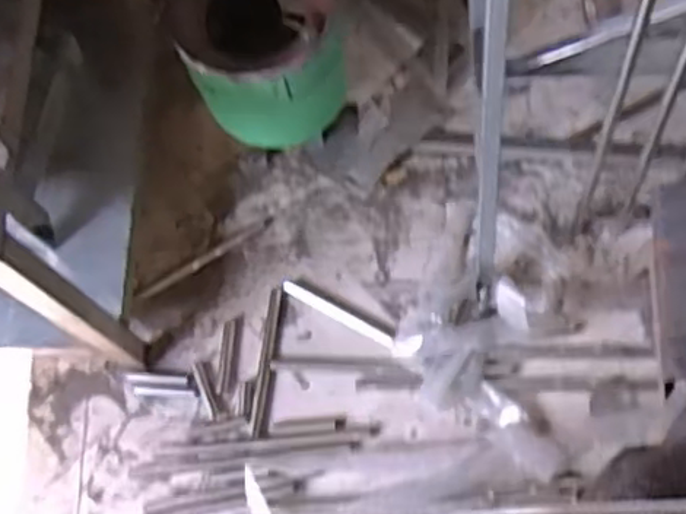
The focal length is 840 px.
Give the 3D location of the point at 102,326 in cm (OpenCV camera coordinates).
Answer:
(-32.1, 9.5, 117.2)

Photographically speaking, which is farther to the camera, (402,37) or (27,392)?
(402,37)

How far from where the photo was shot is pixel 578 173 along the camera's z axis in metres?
1.42

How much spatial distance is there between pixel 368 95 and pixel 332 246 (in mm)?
289

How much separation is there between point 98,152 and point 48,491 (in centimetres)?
52.6

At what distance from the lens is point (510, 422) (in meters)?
1.28

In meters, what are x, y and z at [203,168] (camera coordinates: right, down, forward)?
(-0.235, -0.150, 1.482)

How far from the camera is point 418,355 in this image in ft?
4.31

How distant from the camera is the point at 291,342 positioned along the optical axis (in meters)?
1.37

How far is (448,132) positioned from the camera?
57.94 inches

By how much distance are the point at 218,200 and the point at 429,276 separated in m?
0.39

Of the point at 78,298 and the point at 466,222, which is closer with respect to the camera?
the point at 78,298

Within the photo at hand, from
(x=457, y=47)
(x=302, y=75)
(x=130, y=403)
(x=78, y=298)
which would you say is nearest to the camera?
(x=78, y=298)

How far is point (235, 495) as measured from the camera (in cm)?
130.8

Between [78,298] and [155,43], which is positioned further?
[155,43]

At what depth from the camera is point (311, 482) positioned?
127.0 cm

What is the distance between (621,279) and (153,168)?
2.639ft

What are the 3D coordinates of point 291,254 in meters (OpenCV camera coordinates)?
(-0.085, -0.003, 1.428)

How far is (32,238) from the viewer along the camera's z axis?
1.24m

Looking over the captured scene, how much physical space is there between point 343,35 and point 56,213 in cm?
59.8

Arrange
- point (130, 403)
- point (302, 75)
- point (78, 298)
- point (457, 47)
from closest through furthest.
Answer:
point (78, 298) < point (302, 75) < point (130, 403) < point (457, 47)

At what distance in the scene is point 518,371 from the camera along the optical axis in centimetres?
131.9

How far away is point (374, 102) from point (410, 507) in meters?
0.70
